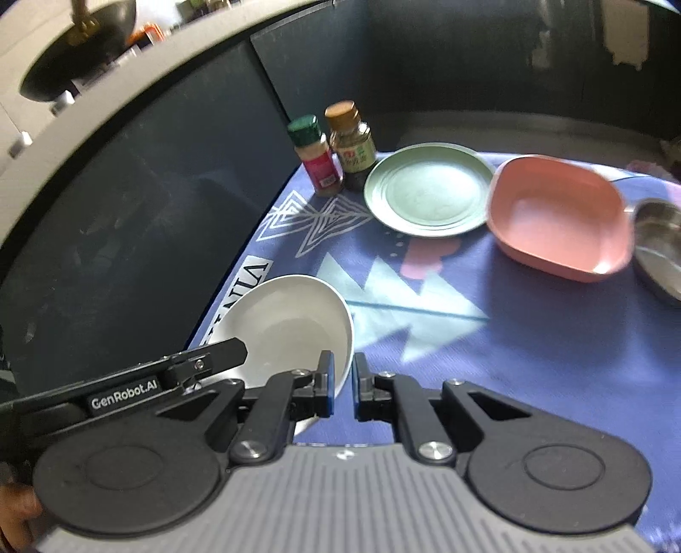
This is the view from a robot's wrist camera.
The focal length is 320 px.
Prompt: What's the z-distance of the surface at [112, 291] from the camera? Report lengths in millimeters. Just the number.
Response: 330

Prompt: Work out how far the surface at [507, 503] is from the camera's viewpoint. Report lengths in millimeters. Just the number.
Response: 37

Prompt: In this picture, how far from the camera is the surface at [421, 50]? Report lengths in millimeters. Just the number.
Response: 973

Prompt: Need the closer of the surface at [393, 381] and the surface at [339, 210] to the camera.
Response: surface at [393, 381]

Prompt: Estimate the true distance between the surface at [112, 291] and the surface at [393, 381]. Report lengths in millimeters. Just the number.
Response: 392

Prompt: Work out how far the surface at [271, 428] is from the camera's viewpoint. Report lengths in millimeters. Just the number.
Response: 65

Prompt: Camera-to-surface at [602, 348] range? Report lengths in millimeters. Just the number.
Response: 178

